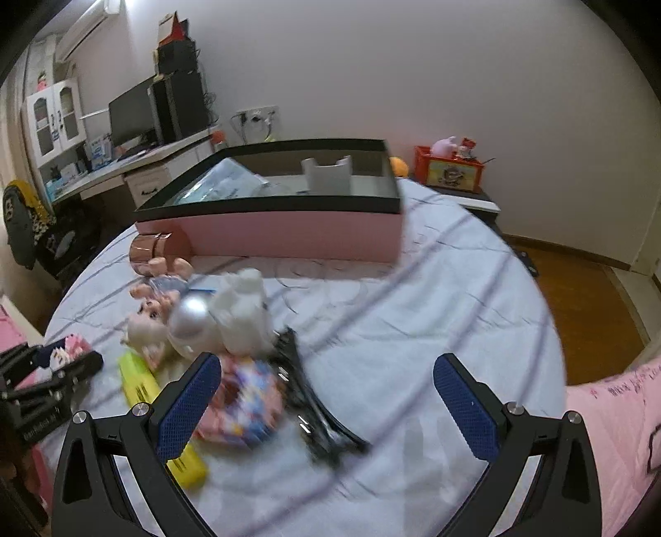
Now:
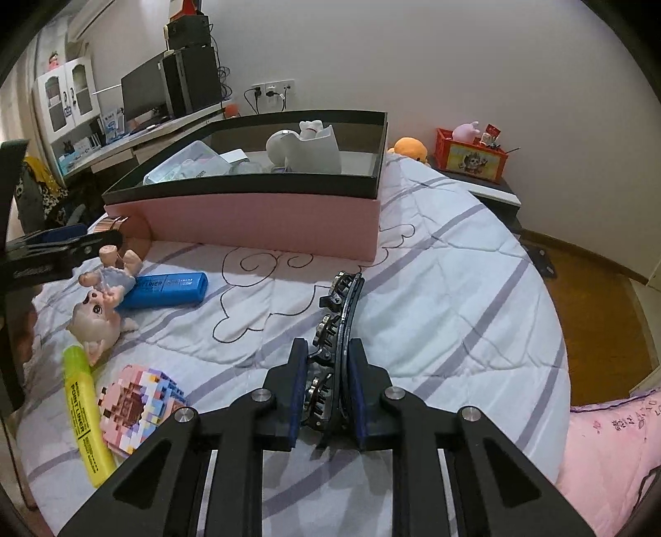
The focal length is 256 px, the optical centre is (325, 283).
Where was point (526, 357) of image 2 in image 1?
[521, 319]
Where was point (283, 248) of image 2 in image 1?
[321, 257]
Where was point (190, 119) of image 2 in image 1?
[180, 145]
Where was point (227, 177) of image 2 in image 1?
[282, 197]
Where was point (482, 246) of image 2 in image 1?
[476, 246]
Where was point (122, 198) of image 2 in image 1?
[158, 216]
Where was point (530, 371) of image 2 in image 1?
[525, 328]
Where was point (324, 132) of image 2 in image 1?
[341, 160]
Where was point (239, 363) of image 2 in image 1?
[317, 345]
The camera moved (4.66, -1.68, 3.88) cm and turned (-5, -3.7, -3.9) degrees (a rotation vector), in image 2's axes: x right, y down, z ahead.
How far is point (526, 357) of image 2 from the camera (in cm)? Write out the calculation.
In image 1: (521, 319)
Lens distortion: too large to triangulate
Depth ≈ 10.7 cm
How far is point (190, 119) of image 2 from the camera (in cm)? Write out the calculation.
In image 1: (180, 145)
Lens distortion: too large to triangulate
Depth ≈ 85.5 cm
